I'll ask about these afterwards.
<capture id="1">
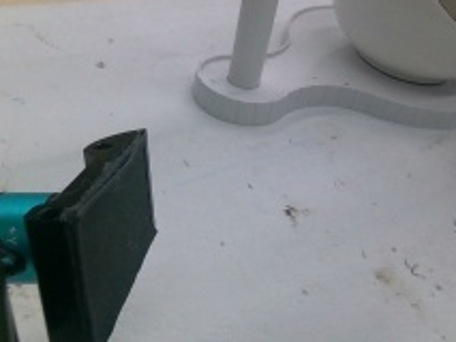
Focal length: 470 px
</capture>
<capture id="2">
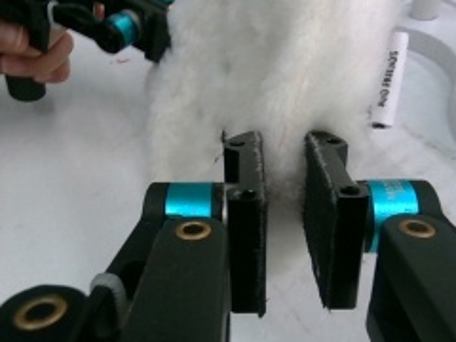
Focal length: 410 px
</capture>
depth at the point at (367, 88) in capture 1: 0.305 m
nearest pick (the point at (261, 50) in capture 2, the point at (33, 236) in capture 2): the point at (261, 50) in capture 2
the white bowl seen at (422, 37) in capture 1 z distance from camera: 0.279 m
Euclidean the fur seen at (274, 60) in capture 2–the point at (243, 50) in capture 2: 0.015 m
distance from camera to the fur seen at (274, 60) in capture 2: 0.115 m
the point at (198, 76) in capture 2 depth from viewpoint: 0.150 m
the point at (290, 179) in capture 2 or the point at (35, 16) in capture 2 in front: the point at (290, 179) in capture 2
